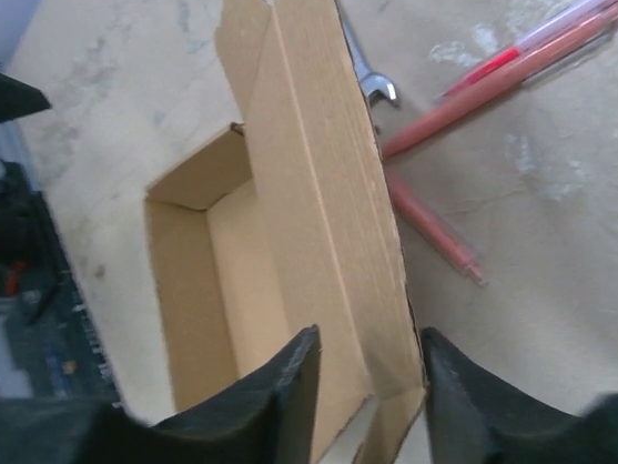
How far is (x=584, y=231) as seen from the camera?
0.692 ft

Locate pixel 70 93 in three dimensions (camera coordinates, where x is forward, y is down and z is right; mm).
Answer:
(570, -151, -259)

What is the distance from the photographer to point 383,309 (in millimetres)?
141

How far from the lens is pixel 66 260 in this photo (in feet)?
1.703

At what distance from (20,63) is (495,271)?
67.3 centimetres

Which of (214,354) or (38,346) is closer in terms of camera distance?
(214,354)

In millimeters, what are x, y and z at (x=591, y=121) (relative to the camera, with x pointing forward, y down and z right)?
(215, -53, 136)

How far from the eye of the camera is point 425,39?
0.928 ft

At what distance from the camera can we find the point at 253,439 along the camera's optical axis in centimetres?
6.8

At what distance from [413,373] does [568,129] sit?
0.539ft

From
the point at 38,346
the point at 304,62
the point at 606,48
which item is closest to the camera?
the point at 304,62

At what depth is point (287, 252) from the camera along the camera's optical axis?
235 mm

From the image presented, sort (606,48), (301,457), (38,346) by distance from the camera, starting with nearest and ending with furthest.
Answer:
(301,457) < (606,48) < (38,346)

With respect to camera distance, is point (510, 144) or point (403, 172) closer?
point (510, 144)

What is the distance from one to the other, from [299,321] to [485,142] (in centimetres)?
13.5

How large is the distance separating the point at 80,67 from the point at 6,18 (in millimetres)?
195

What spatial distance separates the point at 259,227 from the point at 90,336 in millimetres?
224

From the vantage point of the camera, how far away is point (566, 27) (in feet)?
0.733

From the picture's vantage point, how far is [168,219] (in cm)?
35.9

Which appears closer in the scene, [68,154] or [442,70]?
[442,70]

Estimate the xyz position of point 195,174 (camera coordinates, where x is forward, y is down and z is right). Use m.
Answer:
(0.345, -0.039, -0.076)

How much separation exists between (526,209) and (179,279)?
9.05 inches

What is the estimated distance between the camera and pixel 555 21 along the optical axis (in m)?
0.226
